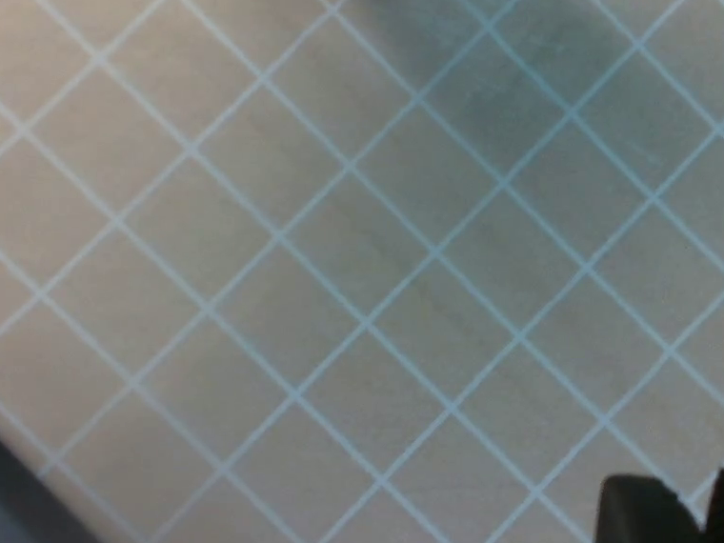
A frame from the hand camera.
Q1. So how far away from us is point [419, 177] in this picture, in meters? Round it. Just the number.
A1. 0.34

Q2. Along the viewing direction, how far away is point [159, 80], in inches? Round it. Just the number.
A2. 13

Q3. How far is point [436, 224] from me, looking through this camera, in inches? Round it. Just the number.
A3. 14

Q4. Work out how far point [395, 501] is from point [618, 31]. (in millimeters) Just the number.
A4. 210

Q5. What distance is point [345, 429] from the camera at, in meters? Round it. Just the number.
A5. 0.34

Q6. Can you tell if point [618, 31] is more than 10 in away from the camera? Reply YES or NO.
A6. YES

